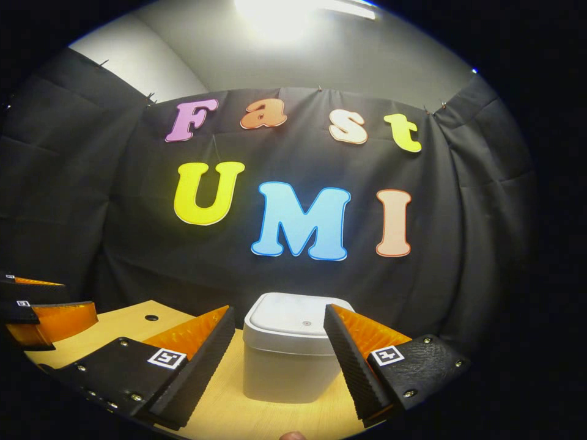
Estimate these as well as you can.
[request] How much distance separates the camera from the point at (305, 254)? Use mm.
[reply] 678 millimetres
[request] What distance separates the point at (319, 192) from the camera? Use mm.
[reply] 713 millimetres
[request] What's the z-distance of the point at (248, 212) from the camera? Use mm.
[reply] 703 millimetres
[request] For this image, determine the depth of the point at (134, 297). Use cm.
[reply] 59 centimetres
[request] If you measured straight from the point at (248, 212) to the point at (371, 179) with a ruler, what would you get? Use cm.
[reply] 50 centimetres
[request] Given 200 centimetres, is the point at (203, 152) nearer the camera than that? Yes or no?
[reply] yes
